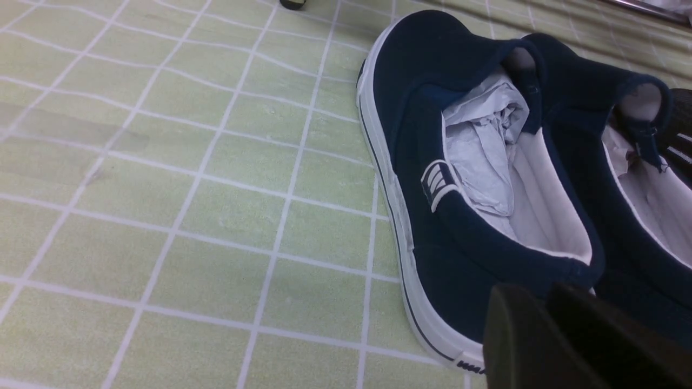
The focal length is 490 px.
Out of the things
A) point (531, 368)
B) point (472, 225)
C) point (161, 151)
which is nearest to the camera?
point (531, 368)

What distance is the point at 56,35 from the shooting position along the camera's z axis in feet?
1.02

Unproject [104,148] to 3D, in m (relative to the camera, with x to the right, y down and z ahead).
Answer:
(-0.129, -0.028, 0.259)

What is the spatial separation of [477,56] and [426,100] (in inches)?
1.31

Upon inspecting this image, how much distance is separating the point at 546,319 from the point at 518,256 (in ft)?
0.29

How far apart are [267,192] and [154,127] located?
0.251ft

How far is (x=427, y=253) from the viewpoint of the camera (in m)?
0.21

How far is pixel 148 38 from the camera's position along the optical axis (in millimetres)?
331

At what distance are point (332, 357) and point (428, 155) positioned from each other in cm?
10.0

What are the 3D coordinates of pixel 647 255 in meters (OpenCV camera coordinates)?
(0.131, 0.024, 0.215)

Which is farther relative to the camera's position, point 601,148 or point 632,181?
point 632,181

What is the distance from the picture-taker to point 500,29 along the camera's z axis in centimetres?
46.2

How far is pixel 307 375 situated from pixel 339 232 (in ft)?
0.26

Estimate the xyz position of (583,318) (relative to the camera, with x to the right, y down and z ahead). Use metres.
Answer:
(0.047, 0.024, 0.099)

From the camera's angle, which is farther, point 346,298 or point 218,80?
point 218,80

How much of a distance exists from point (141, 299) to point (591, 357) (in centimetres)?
17.9

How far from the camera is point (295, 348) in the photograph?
0.21m

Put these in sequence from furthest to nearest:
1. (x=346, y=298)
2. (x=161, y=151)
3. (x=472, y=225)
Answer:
1. (x=161, y=151)
2. (x=346, y=298)
3. (x=472, y=225)

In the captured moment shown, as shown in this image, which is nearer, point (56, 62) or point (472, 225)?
point (472, 225)

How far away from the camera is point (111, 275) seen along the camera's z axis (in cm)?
21.4

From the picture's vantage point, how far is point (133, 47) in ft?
1.05

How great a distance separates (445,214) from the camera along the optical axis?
20.3 centimetres

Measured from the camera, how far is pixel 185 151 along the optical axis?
10.64 inches
